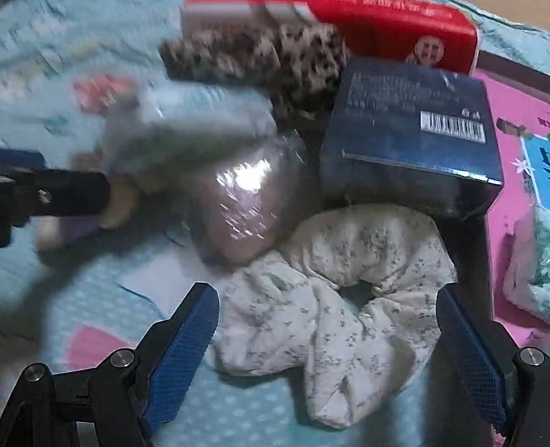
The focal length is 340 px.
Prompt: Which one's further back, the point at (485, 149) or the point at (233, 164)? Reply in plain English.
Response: It's the point at (233, 164).

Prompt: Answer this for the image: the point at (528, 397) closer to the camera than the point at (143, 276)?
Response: yes

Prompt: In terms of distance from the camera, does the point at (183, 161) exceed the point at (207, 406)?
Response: yes

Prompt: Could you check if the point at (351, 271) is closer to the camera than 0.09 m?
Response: no

